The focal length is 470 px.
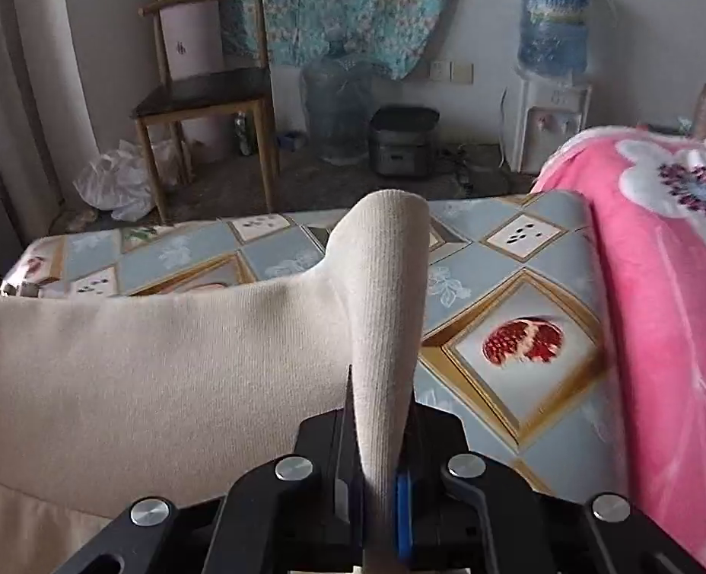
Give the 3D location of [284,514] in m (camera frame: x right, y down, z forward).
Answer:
(-0.012, 0.038, 0.070)

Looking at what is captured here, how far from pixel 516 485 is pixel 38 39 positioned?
1.85 metres

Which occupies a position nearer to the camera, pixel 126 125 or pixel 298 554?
pixel 298 554

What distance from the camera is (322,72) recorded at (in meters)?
1.56

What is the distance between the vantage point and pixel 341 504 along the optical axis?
7.3cm

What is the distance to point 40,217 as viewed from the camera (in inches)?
54.97

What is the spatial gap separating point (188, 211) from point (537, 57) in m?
1.32

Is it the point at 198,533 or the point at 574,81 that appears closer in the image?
the point at 198,533

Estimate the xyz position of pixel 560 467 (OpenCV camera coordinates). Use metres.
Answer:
(0.127, 0.114, 0.255)

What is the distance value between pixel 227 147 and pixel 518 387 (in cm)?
173.7

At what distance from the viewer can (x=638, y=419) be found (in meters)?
0.28

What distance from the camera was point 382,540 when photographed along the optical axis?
0.250 feet

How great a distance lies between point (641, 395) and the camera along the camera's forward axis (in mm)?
296

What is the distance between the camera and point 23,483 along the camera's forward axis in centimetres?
14.4

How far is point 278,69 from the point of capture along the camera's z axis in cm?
172.8

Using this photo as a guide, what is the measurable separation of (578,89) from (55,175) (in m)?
1.99

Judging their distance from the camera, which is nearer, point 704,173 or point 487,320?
point 487,320

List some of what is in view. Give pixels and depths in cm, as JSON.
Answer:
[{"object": "table", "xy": [541, 293], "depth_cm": 37.8}]
